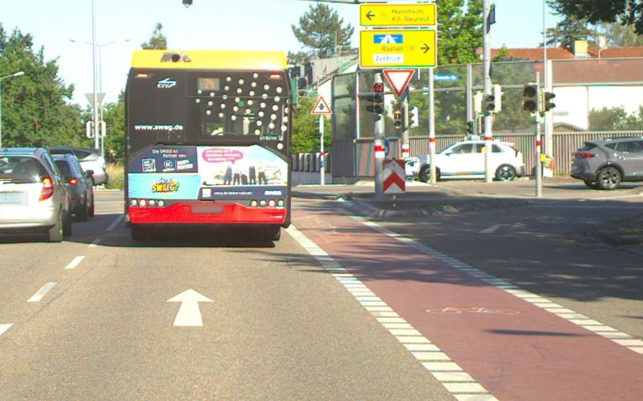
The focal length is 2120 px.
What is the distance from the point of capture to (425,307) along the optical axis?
69.2ft

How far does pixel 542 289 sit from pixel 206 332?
706cm

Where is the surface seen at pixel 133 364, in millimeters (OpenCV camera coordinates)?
(-1339, 1162, 15141)

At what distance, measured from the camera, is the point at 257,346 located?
1680 cm

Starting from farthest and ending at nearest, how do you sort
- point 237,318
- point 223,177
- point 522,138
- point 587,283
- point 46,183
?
point 522,138, point 46,183, point 223,177, point 587,283, point 237,318

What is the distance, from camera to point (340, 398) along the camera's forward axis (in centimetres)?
1320

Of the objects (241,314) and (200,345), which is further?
(241,314)

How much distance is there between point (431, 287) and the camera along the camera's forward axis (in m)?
24.2

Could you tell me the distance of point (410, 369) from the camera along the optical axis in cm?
1510

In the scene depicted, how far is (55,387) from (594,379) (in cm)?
371

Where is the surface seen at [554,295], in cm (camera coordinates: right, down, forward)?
(255, 103, 2329)

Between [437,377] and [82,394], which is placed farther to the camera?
[437,377]

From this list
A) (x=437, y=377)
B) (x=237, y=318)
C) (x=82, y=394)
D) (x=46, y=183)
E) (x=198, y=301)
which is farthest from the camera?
(x=46, y=183)

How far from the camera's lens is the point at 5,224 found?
3451cm

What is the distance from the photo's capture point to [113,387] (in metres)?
13.7

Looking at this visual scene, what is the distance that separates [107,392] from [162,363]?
184 cm

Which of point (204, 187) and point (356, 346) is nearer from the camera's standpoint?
point (356, 346)

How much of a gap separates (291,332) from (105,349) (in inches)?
88.4

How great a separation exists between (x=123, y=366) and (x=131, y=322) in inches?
150

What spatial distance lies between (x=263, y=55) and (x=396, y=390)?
1886 cm

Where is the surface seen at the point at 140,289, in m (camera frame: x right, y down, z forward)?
(-2.00, 0.97, 23.41)

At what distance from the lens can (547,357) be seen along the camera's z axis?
52.8ft

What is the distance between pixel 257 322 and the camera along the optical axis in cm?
1904
